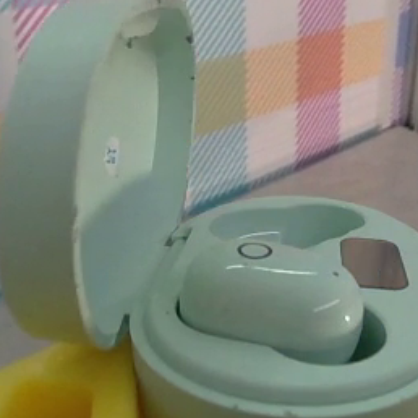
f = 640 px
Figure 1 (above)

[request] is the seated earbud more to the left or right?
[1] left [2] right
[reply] [2]
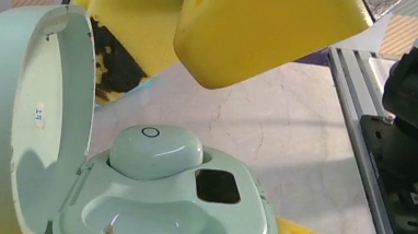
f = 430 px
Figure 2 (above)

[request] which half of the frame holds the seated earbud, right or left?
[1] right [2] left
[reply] [2]
